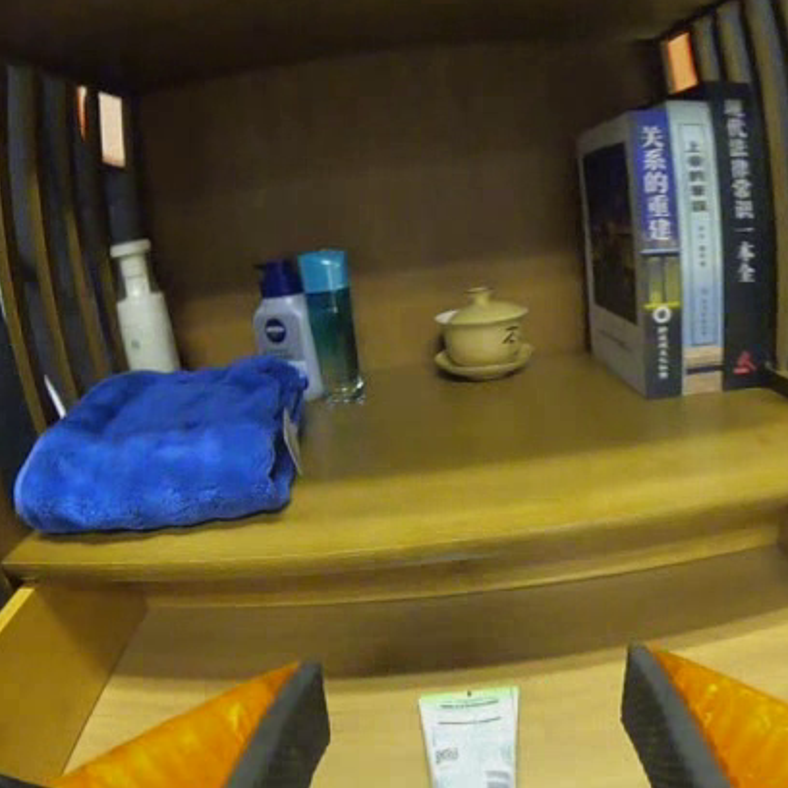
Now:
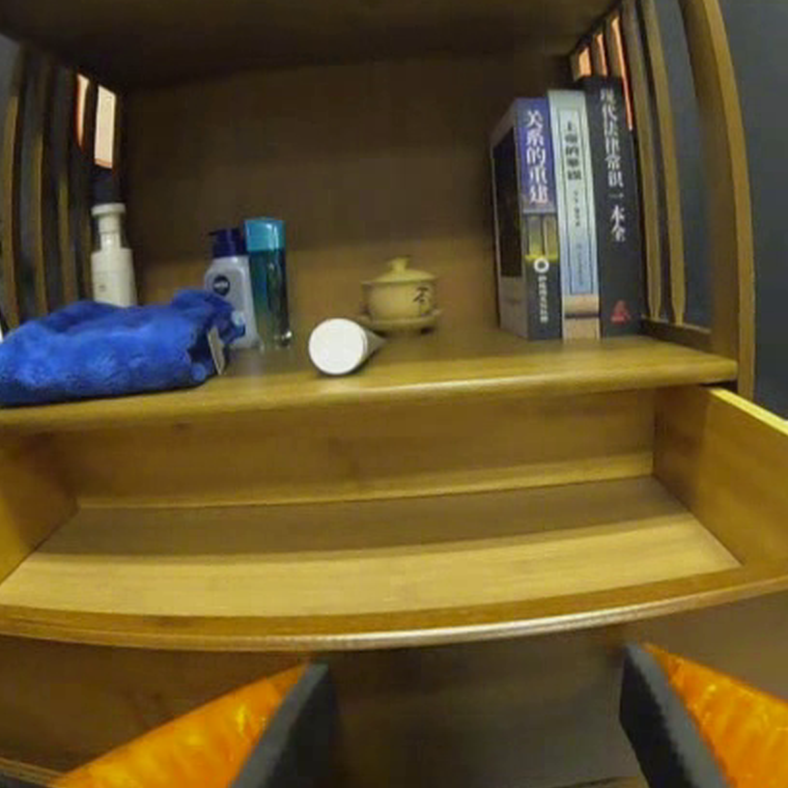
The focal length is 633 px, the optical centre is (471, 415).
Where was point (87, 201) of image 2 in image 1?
[103, 240]
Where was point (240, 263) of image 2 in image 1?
[295, 304]
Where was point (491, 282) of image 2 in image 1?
[581, 309]
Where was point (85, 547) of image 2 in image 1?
[165, 668]
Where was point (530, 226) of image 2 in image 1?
[648, 268]
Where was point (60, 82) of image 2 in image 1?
[50, 99]
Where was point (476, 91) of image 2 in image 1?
[551, 83]
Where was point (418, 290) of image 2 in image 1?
[506, 330]
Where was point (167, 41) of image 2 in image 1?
[178, 37]
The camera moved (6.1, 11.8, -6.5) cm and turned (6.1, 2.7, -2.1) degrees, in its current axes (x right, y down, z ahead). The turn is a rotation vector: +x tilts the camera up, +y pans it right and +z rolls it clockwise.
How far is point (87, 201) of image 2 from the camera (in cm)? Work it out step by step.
Same point in image 1: (103, 240)
Lens distortion: too large to triangulate
Depth ≈ 56.0 cm
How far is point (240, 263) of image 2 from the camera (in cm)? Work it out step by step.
Same point in image 1: (295, 304)
Lens distortion: too large to triangulate
Depth ≈ 60.6 cm
